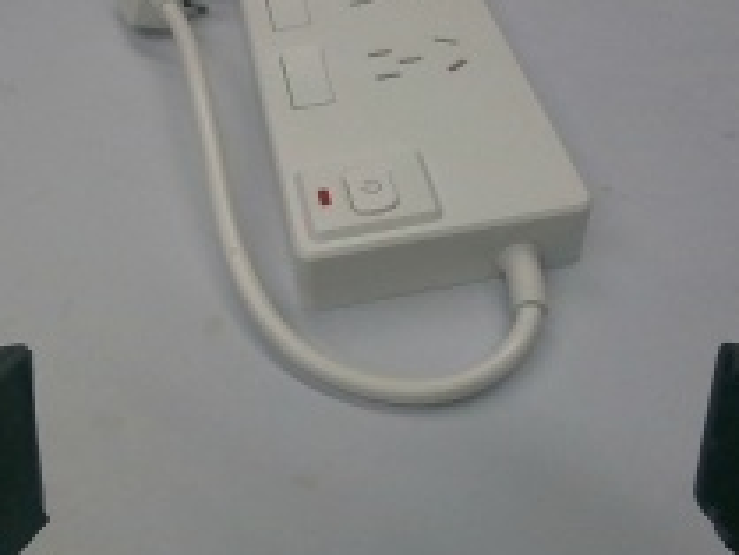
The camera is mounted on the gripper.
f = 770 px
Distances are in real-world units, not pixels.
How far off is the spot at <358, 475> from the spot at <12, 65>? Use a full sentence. The distance separating the spot at <12, 65> and the spot at <358, 475> is roughly 23.6 centimetres.
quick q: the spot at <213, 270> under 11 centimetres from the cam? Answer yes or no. No
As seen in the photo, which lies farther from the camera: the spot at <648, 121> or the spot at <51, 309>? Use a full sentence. Of the spot at <648, 121> and the spot at <51, 309>, the more distant from the viewpoint is the spot at <648, 121>.
